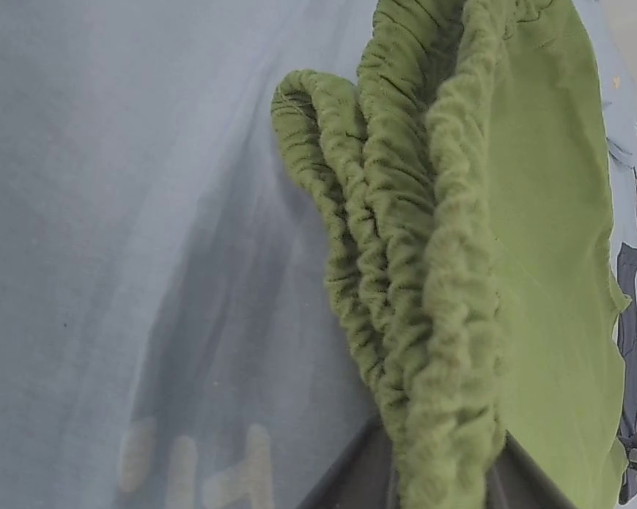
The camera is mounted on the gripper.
How far is the surface at column 278, row 91 from me, looking through this camera? That's 113 millimeters.
how about the surface at column 148, row 416, is it farther than 200 millimeters from the camera
Write 1 for yes and 0 for no. 0
Camera distance of the surface at column 167, row 246? Maybe 94 millimeters.
Checking: how far is the surface at column 148, row 416 from the surface at column 167, row 246? About 39 millimeters apart.
Are the camera and the surface at column 225, row 368 more than 200 millimeters apart? Write 1 for yes and 0 for no. 0
How far is the surface at column 106, row 224 from where the picture was taken? Roughly 85 millimeters from the viewpoint.
If you measured straight from the surface at column 225, row 368 to the surface at column 134, row 242 with a ruler, what would you get? Straight line: 38 millimeters.
